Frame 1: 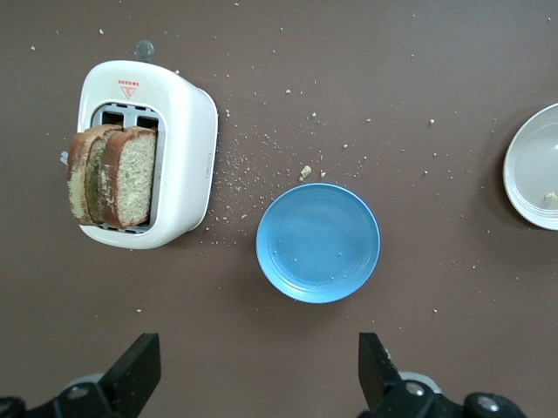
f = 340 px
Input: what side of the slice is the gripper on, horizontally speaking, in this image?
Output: right
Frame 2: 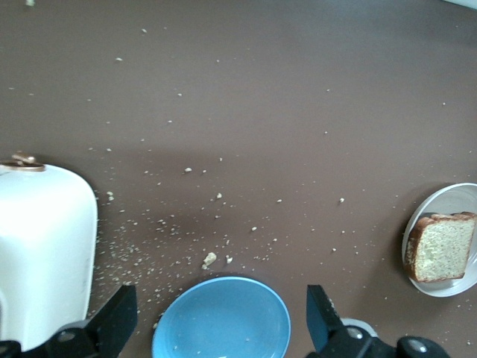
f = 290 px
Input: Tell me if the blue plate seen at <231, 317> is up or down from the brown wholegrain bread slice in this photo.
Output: down
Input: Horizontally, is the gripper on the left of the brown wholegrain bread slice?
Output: yes
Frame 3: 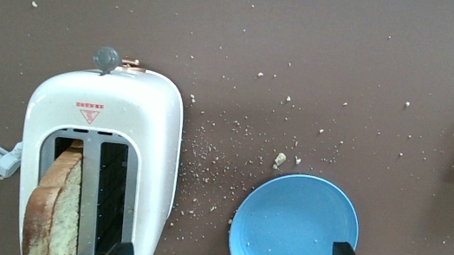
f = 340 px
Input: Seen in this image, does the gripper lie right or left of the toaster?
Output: right
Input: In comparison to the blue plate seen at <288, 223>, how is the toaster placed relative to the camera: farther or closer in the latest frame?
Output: closer
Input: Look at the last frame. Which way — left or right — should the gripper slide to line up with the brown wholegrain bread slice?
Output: left
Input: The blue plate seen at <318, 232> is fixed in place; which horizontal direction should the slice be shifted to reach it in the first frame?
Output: right
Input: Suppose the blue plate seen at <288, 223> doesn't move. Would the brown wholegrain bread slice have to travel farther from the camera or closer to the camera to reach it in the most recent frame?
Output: farther
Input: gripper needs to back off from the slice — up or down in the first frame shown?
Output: down
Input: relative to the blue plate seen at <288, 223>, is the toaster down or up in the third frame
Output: up
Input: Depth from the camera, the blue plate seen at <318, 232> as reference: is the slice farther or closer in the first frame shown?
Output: closer
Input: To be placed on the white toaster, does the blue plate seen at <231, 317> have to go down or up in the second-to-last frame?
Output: up
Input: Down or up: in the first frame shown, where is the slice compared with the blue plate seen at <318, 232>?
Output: up
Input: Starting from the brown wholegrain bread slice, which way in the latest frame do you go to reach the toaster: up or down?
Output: up
